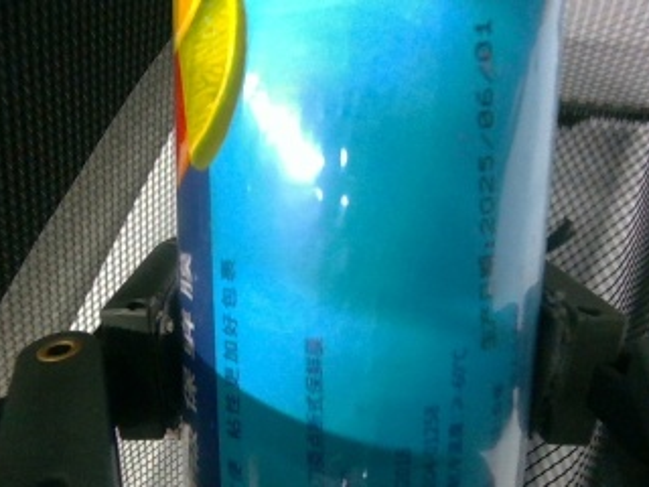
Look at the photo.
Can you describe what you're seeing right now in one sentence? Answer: A shiny blue cylindrical package with Chinese printing and a picture of a fruit slice is between my black gripper jaws, with mesh material behind it.
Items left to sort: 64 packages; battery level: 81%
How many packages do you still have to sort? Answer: 64 packages
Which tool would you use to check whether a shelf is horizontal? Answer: A spirit level
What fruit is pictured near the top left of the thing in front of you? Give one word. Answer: Lemon
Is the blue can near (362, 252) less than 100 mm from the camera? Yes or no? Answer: Yes
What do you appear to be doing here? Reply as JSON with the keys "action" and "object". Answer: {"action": "gripping", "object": "blue cylindrical package"}
